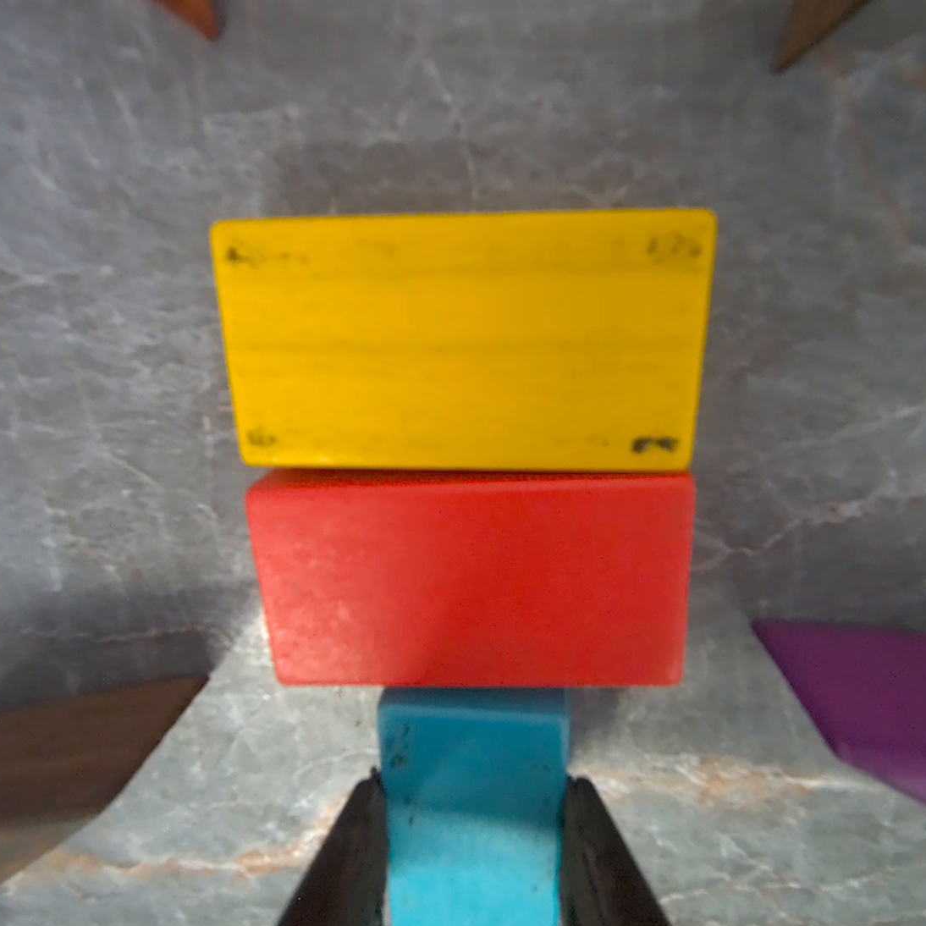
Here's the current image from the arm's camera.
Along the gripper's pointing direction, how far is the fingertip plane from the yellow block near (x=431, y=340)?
Still 1.0 cm.
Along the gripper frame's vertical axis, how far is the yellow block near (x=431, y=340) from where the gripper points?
Go 7.2 cm up.
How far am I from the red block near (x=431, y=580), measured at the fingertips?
4.3 cm in a straight line.
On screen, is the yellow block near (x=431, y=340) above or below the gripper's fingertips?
In the shot, the yellow block near (x=431, y=340) is above the gripper's fingertips.
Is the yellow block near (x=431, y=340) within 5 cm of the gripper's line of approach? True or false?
false
